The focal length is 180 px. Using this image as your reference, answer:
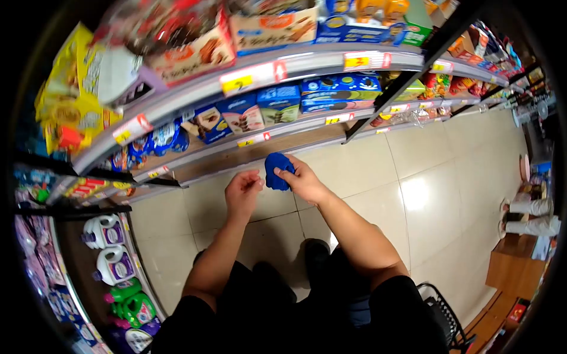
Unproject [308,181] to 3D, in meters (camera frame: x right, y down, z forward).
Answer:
(0.057, 0.011, 0.411)

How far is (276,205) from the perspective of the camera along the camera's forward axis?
2.953ft

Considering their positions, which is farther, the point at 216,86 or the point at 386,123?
the point at 386,123

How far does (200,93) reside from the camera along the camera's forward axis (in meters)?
0.23

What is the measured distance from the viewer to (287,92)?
33.6 cm

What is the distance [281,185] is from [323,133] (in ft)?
1.41

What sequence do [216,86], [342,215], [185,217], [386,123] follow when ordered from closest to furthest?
[216,86] < [342,215] < [386,123] < [185,217]

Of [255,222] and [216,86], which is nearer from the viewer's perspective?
[216,86]

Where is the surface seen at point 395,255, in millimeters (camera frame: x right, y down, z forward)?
(252, 180, 328)

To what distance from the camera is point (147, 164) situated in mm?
482

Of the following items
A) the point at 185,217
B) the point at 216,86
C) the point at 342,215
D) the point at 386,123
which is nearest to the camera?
the point at 216,86

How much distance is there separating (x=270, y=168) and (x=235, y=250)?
0.23 m

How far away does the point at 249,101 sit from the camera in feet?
1.15

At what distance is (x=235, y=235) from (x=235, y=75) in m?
0.36

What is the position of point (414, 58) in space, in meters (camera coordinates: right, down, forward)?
(0.249, -0.228, 0.223)

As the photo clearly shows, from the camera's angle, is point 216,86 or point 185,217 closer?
point 216,86

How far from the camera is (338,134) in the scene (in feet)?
2.65

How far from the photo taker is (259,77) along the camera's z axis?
0.23 meters

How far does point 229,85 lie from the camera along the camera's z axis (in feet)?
0.76

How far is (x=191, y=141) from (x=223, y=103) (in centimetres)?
20.5

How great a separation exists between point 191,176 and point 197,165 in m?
0.08

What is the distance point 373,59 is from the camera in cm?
22.8

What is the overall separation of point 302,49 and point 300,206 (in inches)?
29.77
